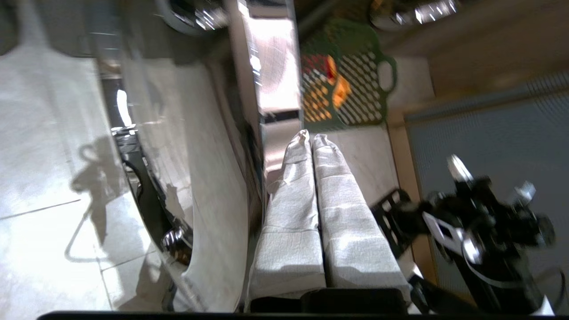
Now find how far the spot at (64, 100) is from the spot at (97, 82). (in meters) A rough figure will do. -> That's roughly 0.10 m.
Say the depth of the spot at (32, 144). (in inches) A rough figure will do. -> The spot at (32, 144) sits about 30 in away.
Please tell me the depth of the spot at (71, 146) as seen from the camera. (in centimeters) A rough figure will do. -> That's 81 cm.
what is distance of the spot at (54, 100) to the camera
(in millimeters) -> That's 803 mm.
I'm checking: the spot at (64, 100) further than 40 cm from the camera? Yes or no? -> yes
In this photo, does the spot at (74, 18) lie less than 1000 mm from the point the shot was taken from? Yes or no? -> yes
